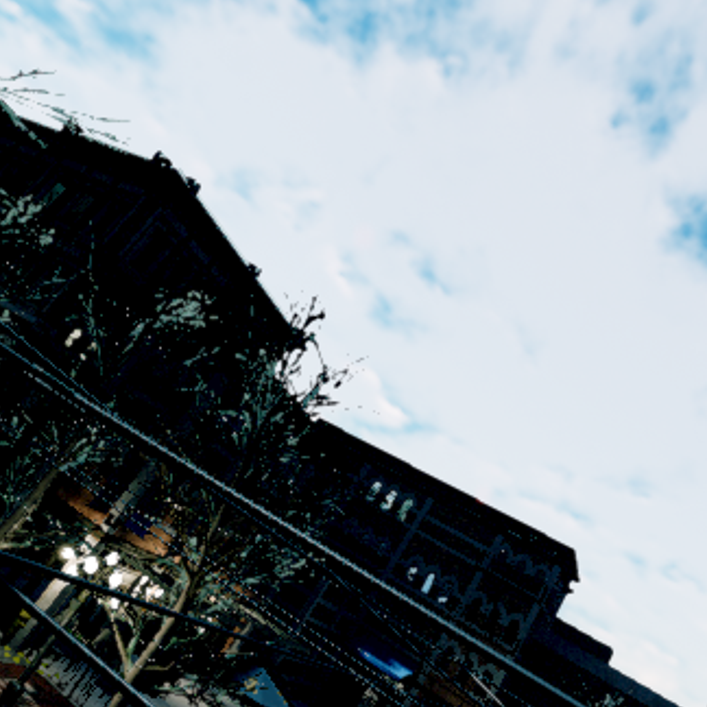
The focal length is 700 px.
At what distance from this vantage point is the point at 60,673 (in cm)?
1880

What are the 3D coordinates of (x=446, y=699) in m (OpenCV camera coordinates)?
(4.24, 15.15, 29.64)

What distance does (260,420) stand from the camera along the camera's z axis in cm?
1559

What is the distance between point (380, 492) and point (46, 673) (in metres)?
19.7

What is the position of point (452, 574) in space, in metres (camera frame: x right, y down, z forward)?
(4.90, 10.49, 32.24)

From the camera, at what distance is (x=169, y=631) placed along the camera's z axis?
13483 millimetres

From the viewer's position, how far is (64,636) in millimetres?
1984

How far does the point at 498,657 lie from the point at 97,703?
19671mm

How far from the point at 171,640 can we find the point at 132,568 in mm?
7864

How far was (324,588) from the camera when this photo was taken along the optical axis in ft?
94.7

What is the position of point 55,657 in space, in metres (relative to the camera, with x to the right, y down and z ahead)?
(-7.24, 7.60, 18.05)

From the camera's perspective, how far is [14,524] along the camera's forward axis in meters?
16.9

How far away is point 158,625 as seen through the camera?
2001 cm

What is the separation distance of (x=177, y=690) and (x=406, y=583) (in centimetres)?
2112

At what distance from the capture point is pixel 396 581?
108 ft

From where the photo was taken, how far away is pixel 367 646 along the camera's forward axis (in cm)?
3074

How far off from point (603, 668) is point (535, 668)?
3097mm
